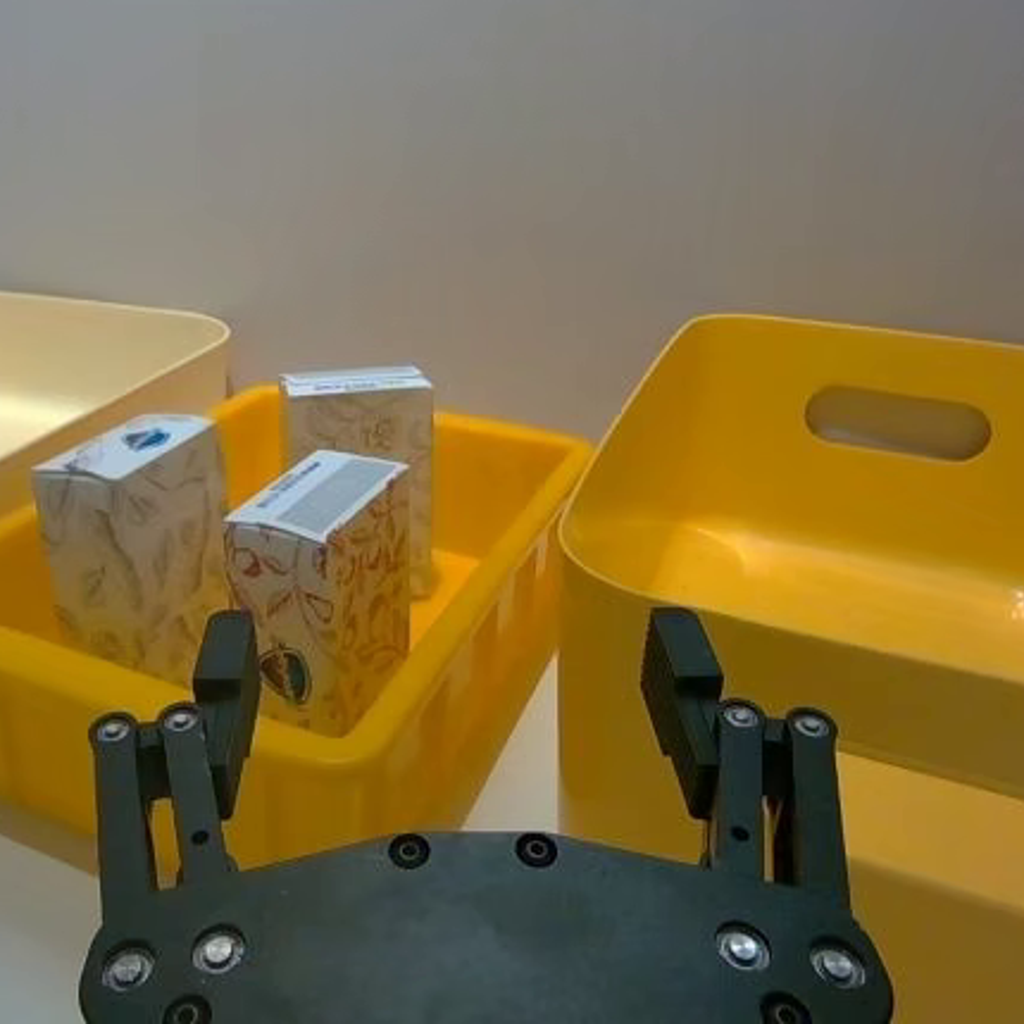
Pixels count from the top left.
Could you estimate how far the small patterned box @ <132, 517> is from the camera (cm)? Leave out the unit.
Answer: 30.3
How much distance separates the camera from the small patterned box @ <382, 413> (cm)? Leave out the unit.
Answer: 38.5
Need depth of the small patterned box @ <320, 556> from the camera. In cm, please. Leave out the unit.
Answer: 26.3
